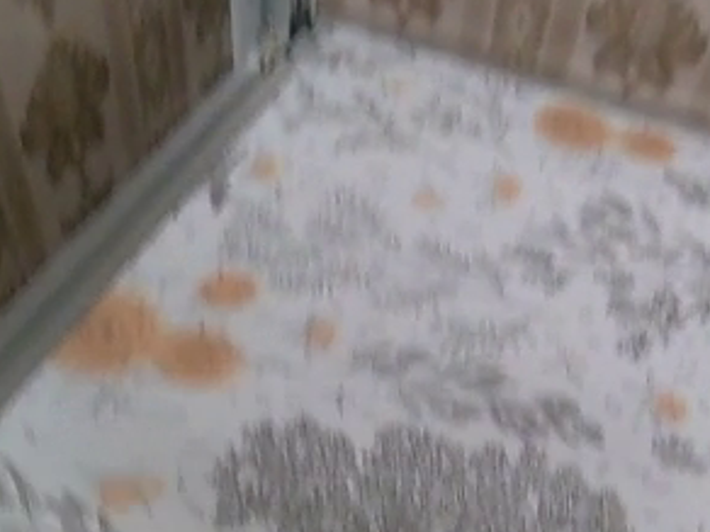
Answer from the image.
* **real distance the spot at (543, 491) to the table at (453, 511) (cm):** 3.6
* **depth to the spot at (404, 205) (cm):** 45.8
* **true distance the spot at (431, 112) to the spot at (429, 178) (cm):** 5.3
* **the table at (453, 511) z-depth (cm):** 33.9
* **the spot at (404, 205) to the spot at (302, 477) straight line (cm):** 16.0
* **camera-nearest of the spot at (429, 178) and the spot at (198, 528):** spot at (198, 528)
* **the spot at (412, 278) to the spot at (198, 528) straight line (cm):** 15.1
